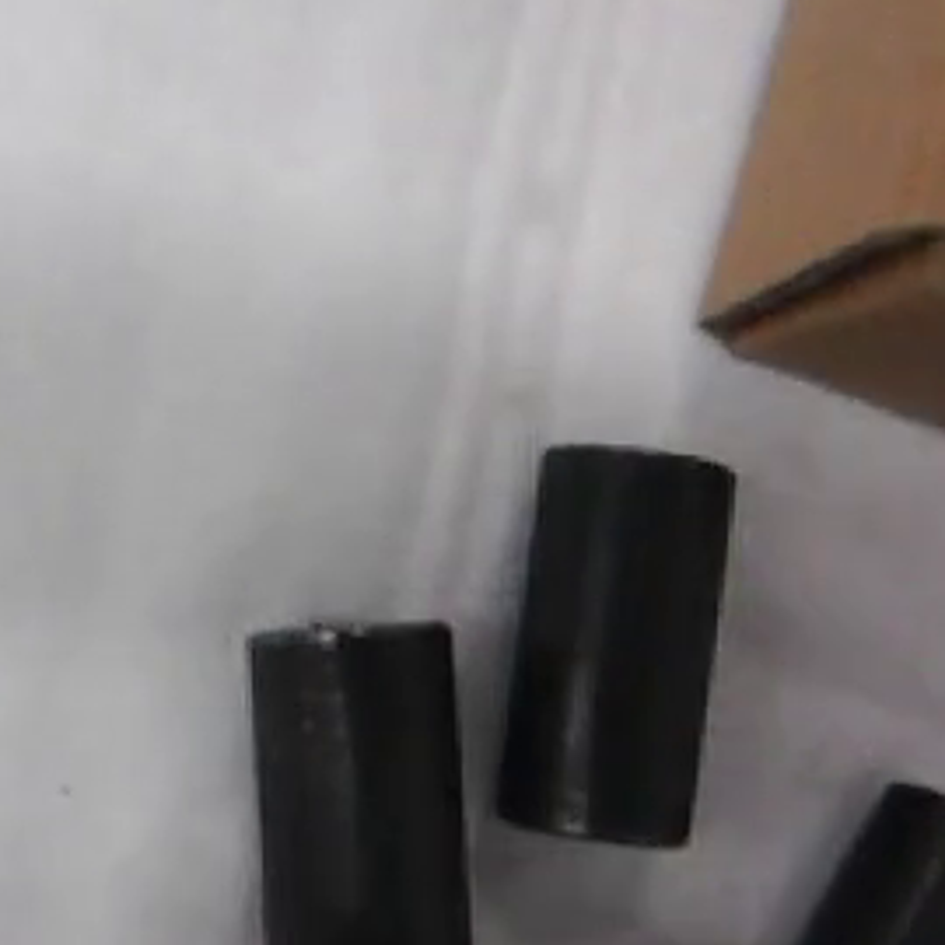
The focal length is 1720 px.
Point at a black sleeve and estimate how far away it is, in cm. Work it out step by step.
Pixel: (365, 824)
Endpoints: (261, 838), (464, 826)
Size in pixels = √((464 − 261)² + (838 − 826)²) = 203 px
Physical size ≈ 1.7 cm
Distance = focal length × physical size ÷ size in pixels = 1720 × 1.7 ÷ 203 = 14.4 cm
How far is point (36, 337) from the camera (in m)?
0.150
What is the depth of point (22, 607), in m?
0.149
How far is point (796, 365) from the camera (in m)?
0.162
